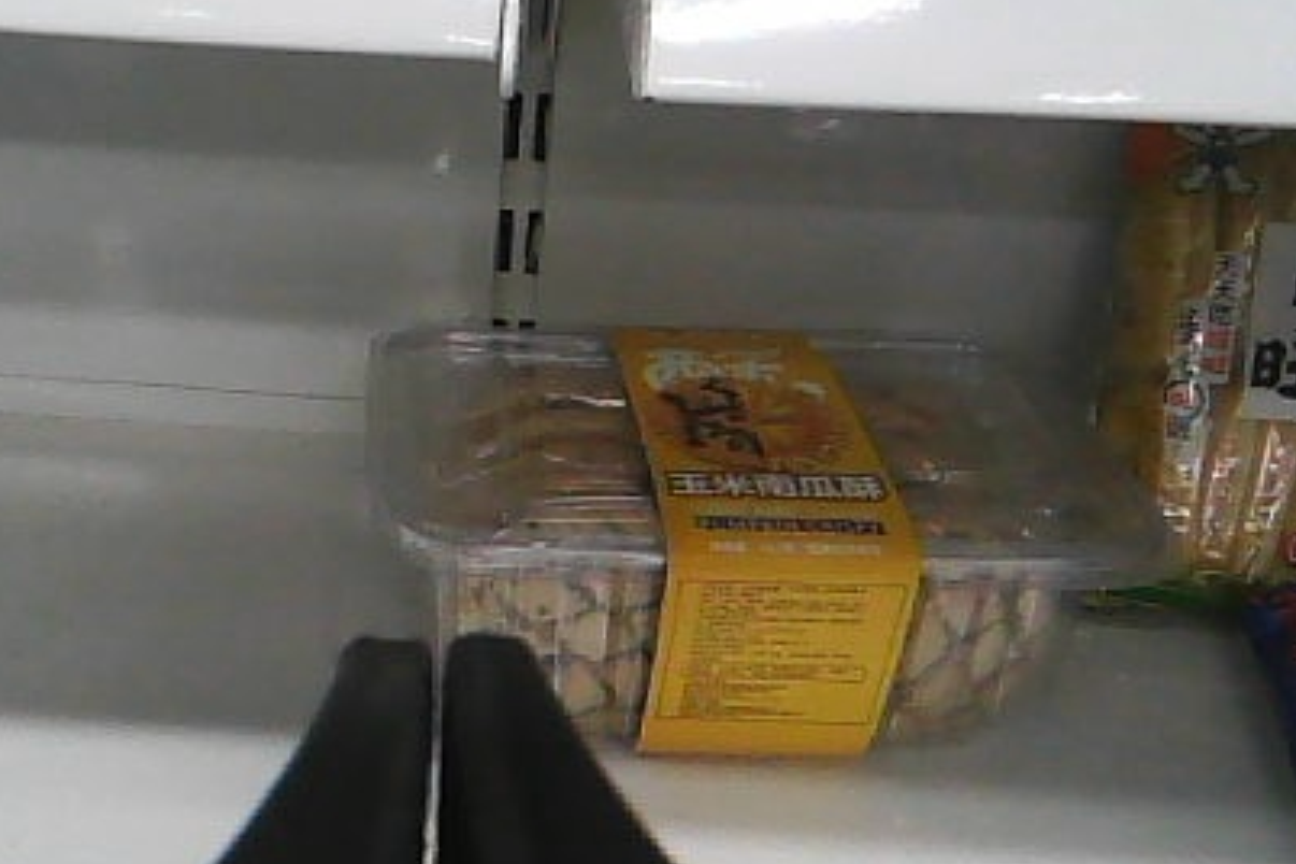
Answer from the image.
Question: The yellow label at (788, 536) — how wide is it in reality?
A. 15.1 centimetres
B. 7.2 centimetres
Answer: B

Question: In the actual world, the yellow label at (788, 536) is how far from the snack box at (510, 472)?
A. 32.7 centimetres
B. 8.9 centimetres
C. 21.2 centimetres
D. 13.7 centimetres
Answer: B

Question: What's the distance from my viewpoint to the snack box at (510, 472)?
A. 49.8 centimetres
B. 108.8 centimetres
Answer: A

